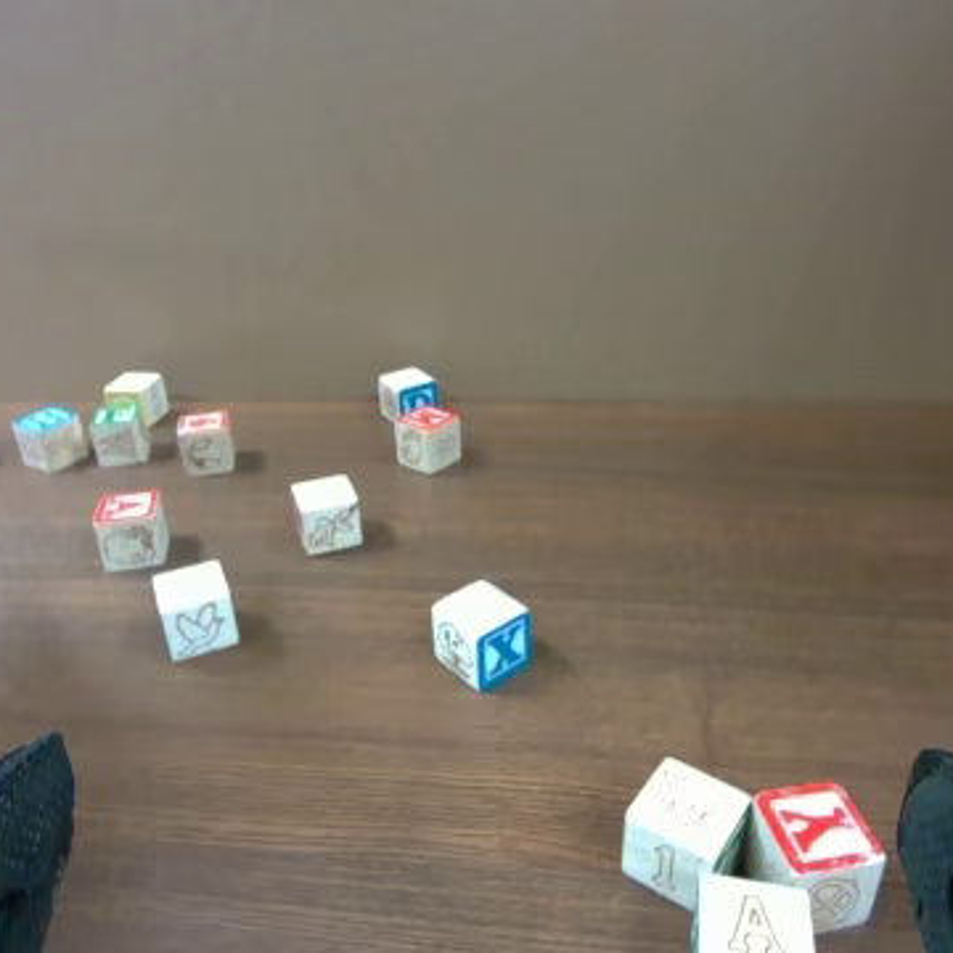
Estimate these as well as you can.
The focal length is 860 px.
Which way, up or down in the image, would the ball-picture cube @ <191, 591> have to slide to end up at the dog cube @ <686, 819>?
Down
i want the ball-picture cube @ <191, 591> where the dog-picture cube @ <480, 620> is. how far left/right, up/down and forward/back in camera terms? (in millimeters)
Right by 126 mm, down by 8 mm, back by 27 mm
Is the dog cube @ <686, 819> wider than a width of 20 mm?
Yes
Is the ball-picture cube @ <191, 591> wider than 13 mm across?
Yes
